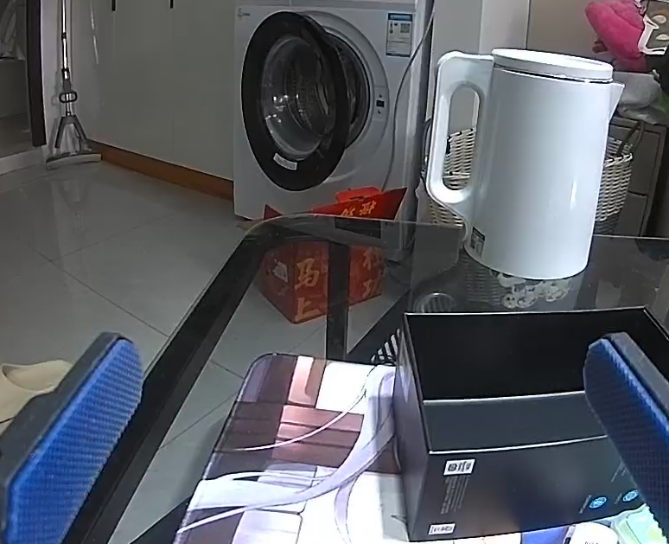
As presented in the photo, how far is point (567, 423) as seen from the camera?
1.046 feet

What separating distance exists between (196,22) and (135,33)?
15.04 inches

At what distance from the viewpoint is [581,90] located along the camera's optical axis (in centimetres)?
43.1

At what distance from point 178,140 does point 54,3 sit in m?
0.955

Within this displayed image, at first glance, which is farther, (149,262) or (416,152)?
(149,262)

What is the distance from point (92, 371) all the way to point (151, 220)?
170.2cm

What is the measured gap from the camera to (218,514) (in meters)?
0.262

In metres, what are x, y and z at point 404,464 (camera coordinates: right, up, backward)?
(0.037, -0.109, -0.282)

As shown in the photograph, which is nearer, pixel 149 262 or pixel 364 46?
pixel 364 46

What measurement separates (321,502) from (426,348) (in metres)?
0.115

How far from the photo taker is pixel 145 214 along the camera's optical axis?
1.735 metres

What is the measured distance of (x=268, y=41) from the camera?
1.330m

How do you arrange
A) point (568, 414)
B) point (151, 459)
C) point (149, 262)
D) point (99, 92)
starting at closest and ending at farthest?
point (151, 459) < point (568, 414) < point (149, 262) < point (99, 92)

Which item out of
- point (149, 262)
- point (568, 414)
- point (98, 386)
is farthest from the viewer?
point (149, 262)

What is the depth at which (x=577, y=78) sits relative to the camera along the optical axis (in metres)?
0.428

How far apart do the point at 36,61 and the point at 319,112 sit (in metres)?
1.527

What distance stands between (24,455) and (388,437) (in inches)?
10.77

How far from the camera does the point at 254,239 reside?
58.8 centimetres

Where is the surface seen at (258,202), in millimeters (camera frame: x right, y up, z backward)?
(-230, 207, -1595)

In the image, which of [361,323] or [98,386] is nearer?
[98,386]

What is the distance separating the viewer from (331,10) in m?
1.233

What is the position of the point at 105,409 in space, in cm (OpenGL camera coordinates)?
(-4.4, -2.8, -9.5)

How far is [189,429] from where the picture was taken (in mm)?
320
